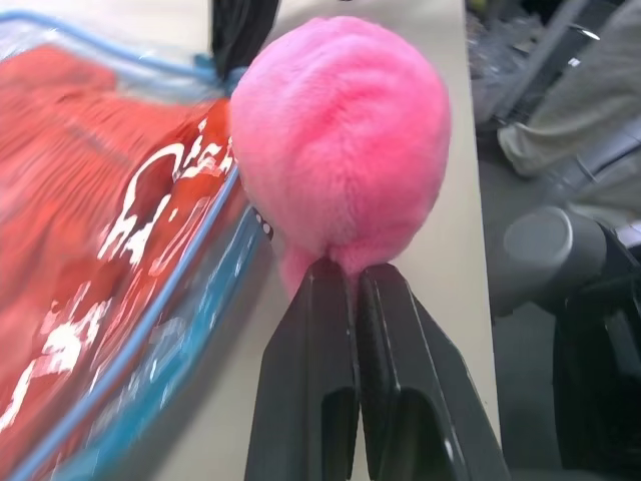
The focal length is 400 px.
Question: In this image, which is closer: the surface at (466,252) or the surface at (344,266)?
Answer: The surface at (344,266).

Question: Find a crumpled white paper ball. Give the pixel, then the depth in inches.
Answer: No crumpled white paper ball in view.

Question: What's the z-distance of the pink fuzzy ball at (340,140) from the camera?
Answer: Approx. 3 inches.

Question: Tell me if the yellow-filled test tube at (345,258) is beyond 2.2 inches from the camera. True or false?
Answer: No yellow-filled test tube visible.

